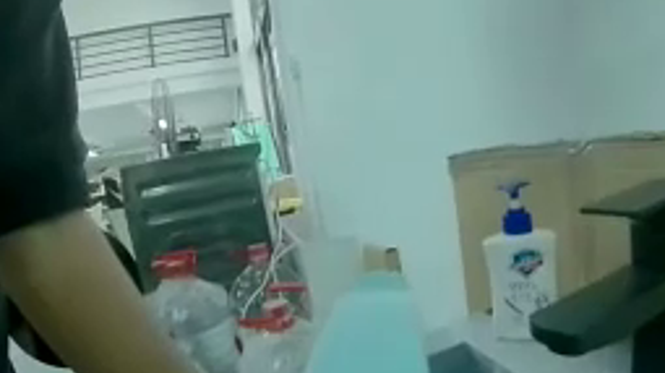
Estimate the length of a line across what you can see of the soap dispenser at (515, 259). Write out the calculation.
Physical size ≈ 7.2 cm
Endpoints: (487, 261), (554, 257)
Size in the image = √((554 - 487)² + (261 - 257)²) = 67 px
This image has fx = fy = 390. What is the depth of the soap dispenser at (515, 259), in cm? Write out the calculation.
Depth = focal length × physical size / size in the image = 390 × 7.2 / 67 = 41.9 cm
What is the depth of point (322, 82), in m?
1.420
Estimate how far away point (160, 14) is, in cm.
448.1
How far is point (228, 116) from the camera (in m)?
5.160
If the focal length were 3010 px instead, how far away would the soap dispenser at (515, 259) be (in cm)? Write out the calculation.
Depth = focal length × physical size / size in the image = 3010 × 7.2 / 67 = 323.5 cm
